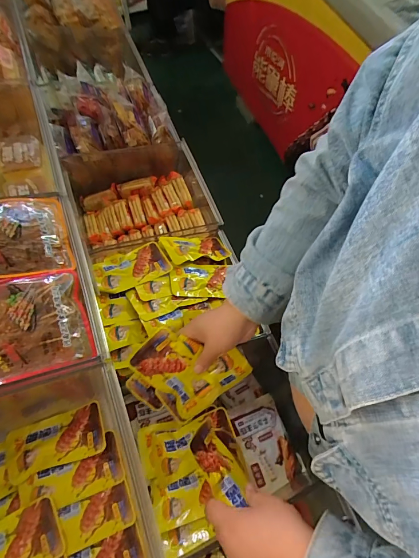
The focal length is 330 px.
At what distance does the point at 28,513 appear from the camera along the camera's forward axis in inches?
17.05

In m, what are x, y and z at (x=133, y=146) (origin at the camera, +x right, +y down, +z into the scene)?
(-0.186, -0.324, 0.800)

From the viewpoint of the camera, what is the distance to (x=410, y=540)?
0.22m

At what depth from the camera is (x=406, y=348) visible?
20.6cm

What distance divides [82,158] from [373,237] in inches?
27.15

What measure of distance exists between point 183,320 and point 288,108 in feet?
4.60

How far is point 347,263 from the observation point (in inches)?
9.43

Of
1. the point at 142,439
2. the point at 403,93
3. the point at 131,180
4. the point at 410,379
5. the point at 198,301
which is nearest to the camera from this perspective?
the point at 410,379

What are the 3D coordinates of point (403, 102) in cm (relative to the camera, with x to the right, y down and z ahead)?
(15.1, -13.8, 25.6)

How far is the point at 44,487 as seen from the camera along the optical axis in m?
0.45

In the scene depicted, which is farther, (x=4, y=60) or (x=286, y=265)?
(x=4, y=60)

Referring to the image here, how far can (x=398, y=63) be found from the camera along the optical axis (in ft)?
0.87

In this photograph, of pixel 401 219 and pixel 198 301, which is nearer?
pixel 401 219

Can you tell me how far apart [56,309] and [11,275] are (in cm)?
6.6

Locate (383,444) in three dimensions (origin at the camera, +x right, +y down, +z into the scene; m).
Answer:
(0.118, 0.113, 0.223)

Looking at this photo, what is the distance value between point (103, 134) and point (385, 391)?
79.4 centimetres

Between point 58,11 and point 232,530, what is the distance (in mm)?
1388

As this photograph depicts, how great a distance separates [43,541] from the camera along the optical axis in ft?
1.39

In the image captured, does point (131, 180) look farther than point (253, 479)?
Yes

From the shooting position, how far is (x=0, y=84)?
0.56 metres

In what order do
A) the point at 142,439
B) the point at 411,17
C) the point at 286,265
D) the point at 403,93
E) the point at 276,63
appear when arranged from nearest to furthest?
the point at 403,93 < the point at 286,265 < the point at 142,439 < the point at 411,17 < the point at 276,63

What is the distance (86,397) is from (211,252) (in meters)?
0.34

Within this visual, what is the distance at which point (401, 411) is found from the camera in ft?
0.69
